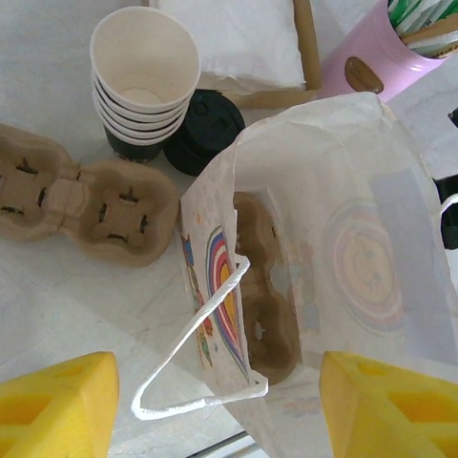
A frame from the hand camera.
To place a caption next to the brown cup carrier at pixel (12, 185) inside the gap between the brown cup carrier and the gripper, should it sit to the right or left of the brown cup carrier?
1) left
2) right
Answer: 2
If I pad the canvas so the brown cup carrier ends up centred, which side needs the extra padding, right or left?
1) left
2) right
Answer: 1
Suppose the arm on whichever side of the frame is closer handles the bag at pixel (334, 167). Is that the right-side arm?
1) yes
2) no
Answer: 1
